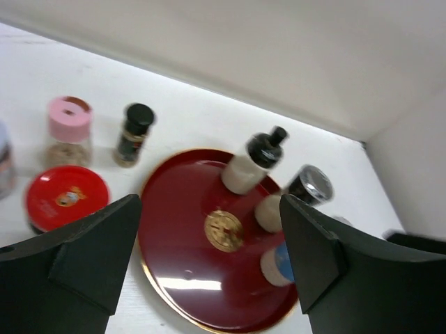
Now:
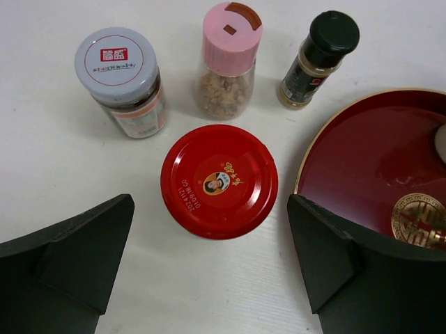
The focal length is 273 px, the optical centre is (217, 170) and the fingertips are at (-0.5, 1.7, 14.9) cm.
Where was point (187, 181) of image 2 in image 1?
[44, 199]
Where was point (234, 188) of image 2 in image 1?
[81, 200]
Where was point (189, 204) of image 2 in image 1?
[48, 213]
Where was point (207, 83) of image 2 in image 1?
[53, 153]
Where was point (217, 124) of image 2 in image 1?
[65, 166]
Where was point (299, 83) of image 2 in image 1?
[126, 148]
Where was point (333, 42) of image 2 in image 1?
[140, 120]
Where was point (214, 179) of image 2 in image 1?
[65, 197]
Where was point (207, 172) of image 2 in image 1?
[59, 193]
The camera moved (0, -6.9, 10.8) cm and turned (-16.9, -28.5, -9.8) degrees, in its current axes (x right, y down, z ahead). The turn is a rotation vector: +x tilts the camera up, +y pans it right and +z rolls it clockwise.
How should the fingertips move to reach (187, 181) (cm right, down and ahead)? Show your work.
Match in image 1: (44, 199)
Lens distortion: small
Corrected for the turn = (44, 199) rotated by (16.9, 28.5, 9.8) degrees = (201, 103)
Disparity in y = 103 - 181 = -78 px
Pixels from centre = 103 - 170 = -67 px
Depth = (focal length * move down - pixels from centre * move ahead) / disparity = (273 * (-6.9) - (-67) * 10.8) / (-78) = (-1883.7 - (-723.6)) / (-78) = -1160.1 / (-78) = 14.9 cm
Right of the camera = (x - centre x) * depth / focal length = (187 - 217) * 14.9 / 273 = -1.6 cm
Down from the camera = (y - centre y) * depth / focal length = (181 - 170) * 14.9 / 273 = 0.6 cm
From the fingertips = (right, down, depth) - fingertips = (-1.6, 0.6, 14.9) - (-0.5, 1.7, 14.9) = (-1.1, -1.1, 0.0) cm
Between the fingers? maybe
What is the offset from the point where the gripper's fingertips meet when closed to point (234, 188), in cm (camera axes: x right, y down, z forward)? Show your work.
Match in image 1: (81, 200)
Lens distortion: small
Corrected for the turn = (81, 200) rotated by (16.9, 28.5, 9.8) degrees = (230, 108)
Disparity in y = 108 - 188 = -80 px
Pixels from centre = 108 - 170 = -62 px
Depth = (focal length * move down - pixels from centre * move ahead) / disparity = (273 * (-6.9) - (-62) * 10.8) / (-80) = (-1883.7 - (-669.6)) / (-80) = -1214.1 / (-80) = 15.2 cm
Right of the camera = (x - centre x) * depth / focal length = (234 - 217) * 15.2 / 273 = 0.9 cm
Down from the camera = (y - centre y) * depth / focal length = (188 - 170) * 15.2 / 273 = 1.0 cm
From the fingertips = (right, down, depth) - fingertips = (0.9, 1.0, 15.2) - (-0.5, 1.7, 14.9) = (1.4, -0.7, 0.3) cm
Between the fingers? maybe
